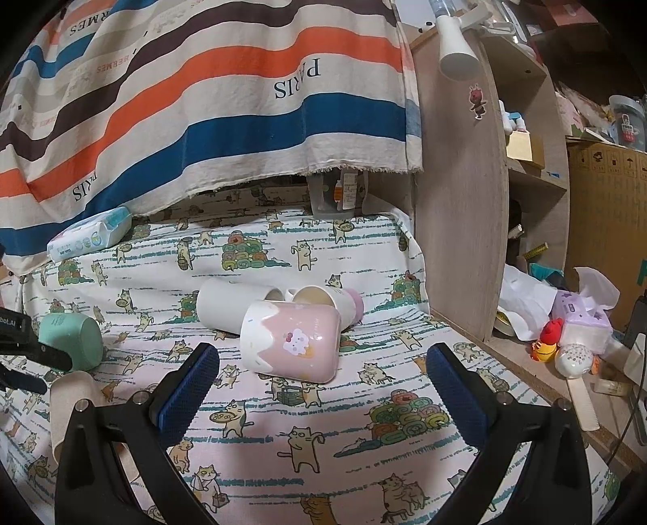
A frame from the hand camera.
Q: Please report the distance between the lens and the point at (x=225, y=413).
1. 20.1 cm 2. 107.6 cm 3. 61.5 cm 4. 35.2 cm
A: 1
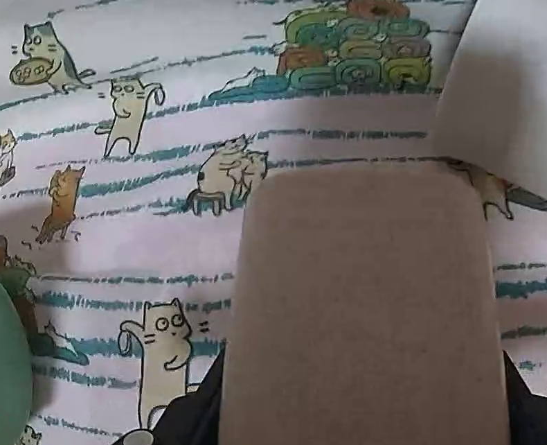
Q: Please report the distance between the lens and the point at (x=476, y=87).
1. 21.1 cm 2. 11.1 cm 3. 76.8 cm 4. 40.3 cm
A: 2
